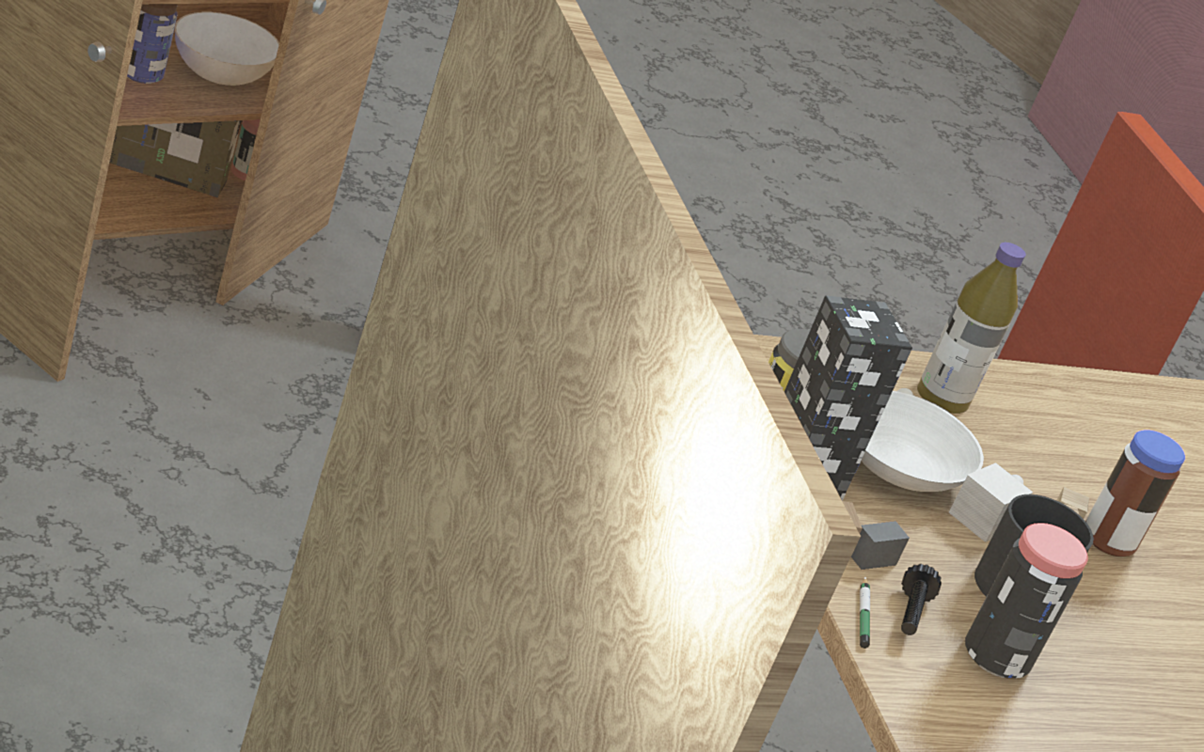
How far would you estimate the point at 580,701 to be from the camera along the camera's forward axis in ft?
5.650

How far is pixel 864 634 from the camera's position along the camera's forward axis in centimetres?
208.7

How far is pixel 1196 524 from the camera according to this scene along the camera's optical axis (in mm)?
2455

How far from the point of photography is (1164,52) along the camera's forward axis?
4837mm

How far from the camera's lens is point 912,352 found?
2.578 meters

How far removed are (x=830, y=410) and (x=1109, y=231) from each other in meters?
1.831

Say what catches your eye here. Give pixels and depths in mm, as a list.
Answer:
- bolt (918, 592): 2141 mm
- box (847, 381): 2173 mm

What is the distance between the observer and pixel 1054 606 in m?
2.060

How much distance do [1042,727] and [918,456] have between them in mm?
406

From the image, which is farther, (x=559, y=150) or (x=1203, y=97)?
(x=1203, y=97)

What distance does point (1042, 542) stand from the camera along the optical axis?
2.056 m

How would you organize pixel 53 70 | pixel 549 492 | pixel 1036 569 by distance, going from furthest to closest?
1. pixel 53 70
2. pixel 1036 569
3. pixel 549 492

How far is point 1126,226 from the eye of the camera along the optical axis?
3.828m

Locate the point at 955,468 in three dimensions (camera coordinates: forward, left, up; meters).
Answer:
(2.367, -0.380, -0.100)

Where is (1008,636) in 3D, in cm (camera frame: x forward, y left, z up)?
(208.2, -38.5, -24.7)

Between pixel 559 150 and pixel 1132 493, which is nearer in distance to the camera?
pixel 559 150

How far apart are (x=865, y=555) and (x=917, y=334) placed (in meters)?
2.137

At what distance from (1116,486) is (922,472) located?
8.04 inches
